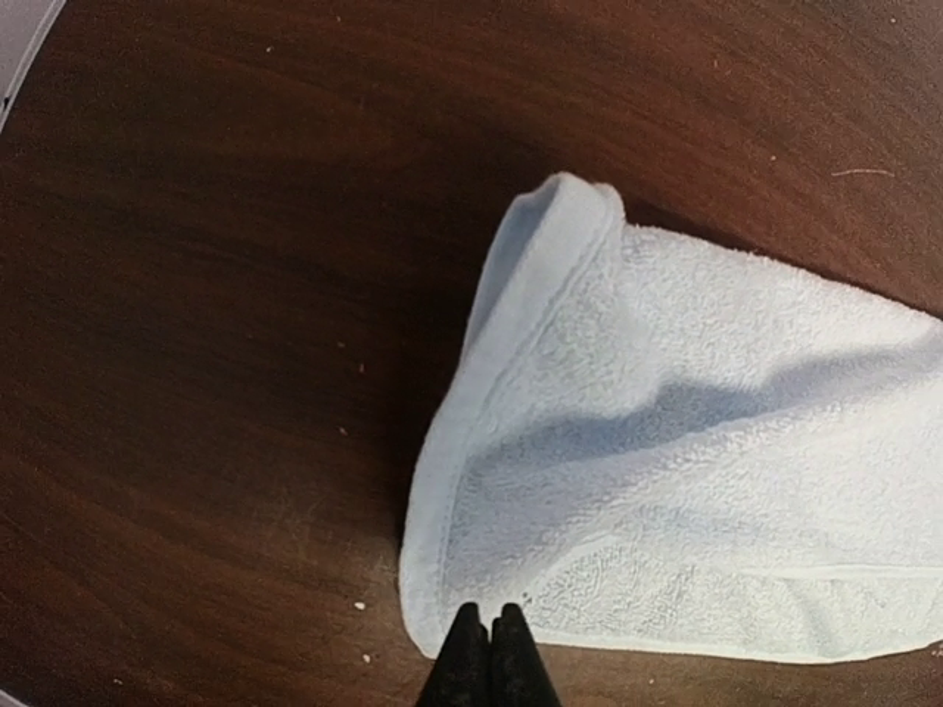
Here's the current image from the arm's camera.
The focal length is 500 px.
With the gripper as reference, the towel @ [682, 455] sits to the right.
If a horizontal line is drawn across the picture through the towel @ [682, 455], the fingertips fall below it.
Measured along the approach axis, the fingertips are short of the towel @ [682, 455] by 6.5 cm.
